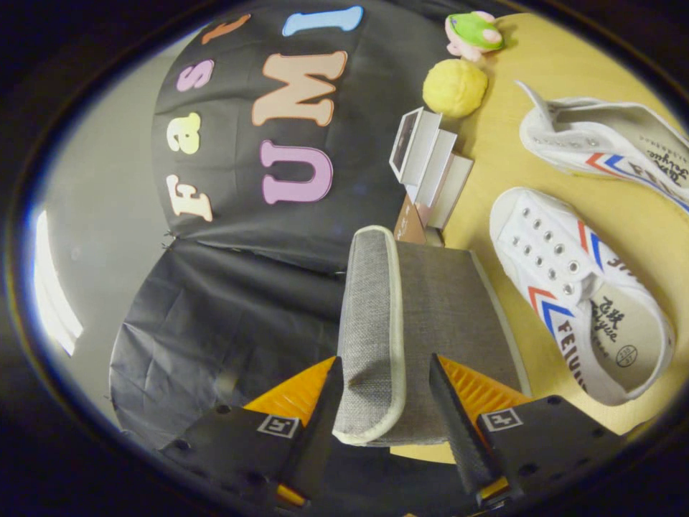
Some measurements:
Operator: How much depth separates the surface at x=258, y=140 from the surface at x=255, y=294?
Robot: 7.3 in
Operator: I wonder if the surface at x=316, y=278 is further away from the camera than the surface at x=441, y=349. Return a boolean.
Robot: true
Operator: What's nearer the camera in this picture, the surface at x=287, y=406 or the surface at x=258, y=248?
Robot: the surface at x=287, y=406
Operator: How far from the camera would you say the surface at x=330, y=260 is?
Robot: 47.7 in
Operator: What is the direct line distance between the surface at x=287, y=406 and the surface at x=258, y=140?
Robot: 43.0 in
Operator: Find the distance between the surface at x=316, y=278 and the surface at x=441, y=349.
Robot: 38.6 in
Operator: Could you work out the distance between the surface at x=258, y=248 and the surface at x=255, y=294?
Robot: 12.0 in
